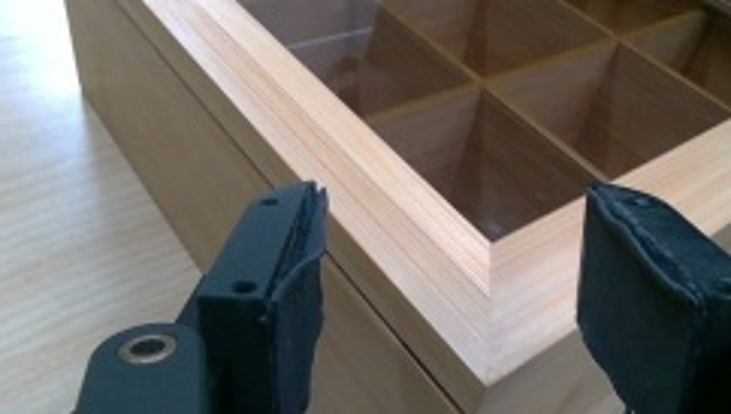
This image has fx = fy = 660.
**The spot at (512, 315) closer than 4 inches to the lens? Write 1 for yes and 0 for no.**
0

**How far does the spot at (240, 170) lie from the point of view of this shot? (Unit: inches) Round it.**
7 inches

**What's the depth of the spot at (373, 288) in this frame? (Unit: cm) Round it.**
13 centimeters

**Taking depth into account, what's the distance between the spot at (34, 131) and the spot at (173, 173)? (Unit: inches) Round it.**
3 inches

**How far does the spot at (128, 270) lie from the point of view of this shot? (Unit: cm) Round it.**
23 centimeters

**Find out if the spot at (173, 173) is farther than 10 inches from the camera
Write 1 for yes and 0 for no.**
0

